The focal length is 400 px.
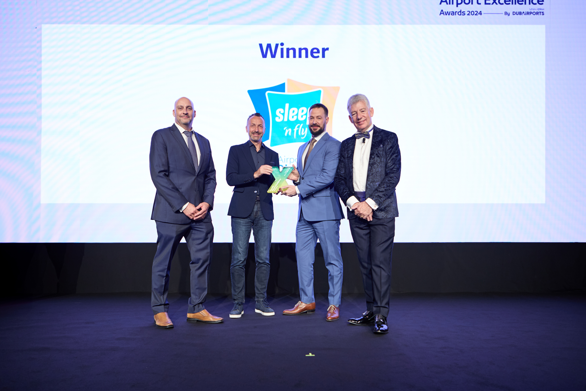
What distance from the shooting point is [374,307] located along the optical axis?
2668mm

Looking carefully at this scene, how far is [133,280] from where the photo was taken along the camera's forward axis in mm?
4156

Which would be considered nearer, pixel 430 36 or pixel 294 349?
pixel 294 349

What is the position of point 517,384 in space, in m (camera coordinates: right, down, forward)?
(0.99, 0.83, 1.75)

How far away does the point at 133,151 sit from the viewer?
3.94 meters

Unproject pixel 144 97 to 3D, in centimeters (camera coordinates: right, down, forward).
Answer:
(-149, -97, 396)

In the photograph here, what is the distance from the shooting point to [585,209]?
402 centimetres

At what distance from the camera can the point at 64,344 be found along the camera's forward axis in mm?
2361

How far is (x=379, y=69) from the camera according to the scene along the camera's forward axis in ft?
13.1

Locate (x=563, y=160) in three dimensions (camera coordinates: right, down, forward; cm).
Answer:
(275, -36, 403)

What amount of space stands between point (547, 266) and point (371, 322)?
2.50 meters

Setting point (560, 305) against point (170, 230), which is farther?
point (560, 305)

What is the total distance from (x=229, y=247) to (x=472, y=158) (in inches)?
104

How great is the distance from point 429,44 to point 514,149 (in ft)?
4.49

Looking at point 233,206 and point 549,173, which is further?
point 549,173

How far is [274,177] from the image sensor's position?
3.21 metres

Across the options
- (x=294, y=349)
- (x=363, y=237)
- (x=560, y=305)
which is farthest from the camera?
(x=560, y=305)

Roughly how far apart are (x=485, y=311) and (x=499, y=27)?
2781 mm

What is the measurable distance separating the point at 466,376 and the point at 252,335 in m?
1.27

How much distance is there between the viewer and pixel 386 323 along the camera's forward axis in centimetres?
265

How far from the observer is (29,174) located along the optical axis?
397 centimetres

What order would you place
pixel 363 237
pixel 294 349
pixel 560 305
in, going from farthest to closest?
pixel 560 305
pixel 363 237
pixel 294 349

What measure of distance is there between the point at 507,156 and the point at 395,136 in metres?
1.93
